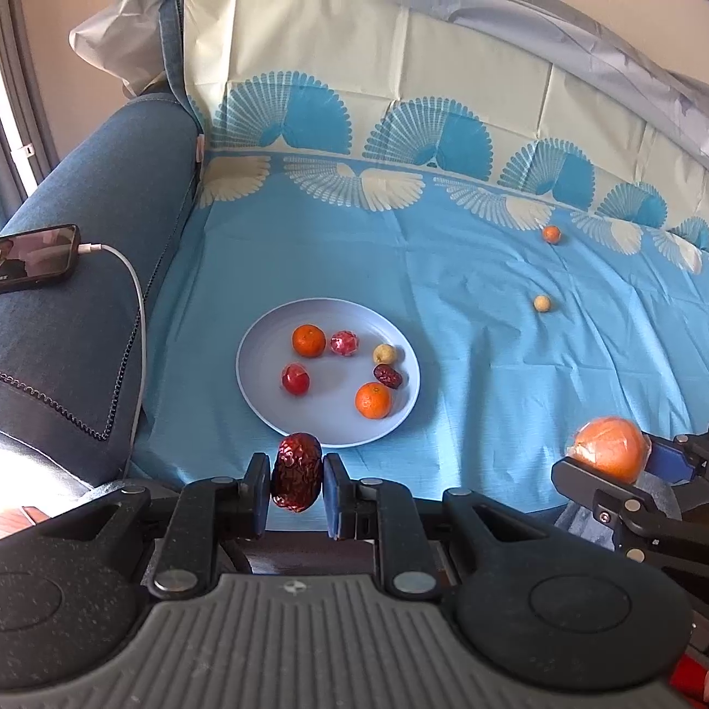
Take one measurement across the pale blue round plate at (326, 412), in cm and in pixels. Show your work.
Physical size ≈ 20.1 cm
Opposite edges: (239, 345), (416, 397)
Size in pixels = sqrt((416 - 239)^2 + (397 - 345)^2) = 184 px
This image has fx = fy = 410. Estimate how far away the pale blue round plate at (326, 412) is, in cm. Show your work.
Distance from the camera = focal length * physical size / size in pixels = 410 * 20.1 / 184 = 44.8 cm
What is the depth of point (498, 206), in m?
0.699
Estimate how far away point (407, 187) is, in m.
0.704
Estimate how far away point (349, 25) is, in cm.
53.1
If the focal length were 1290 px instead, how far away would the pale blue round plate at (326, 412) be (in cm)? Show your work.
Distance from the camera = focal length * physical size / size in pixels = 1290 * 20.1 / 184 = 140.9 cm
